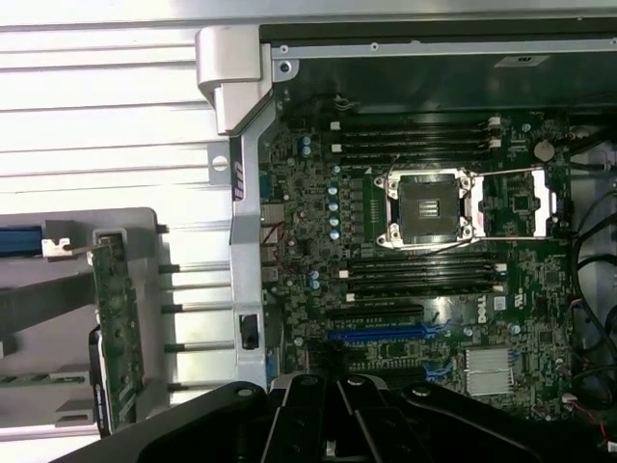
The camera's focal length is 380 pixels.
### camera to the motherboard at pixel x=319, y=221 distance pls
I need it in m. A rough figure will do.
The camera is 0.36 metres from the motherboard at pixel x=319, y=221.

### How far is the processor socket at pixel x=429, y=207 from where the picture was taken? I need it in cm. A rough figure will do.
It's roughly 36 centimetres from the lens.

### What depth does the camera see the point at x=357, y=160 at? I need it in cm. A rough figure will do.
Roughly 36 centimetres.

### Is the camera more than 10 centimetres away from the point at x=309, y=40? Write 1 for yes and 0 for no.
1

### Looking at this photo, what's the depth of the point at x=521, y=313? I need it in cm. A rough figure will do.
The point at x=521, y=313 sits about 37 centimetres away.

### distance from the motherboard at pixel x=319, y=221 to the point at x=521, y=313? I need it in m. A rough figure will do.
Approximately 0.22 metres.

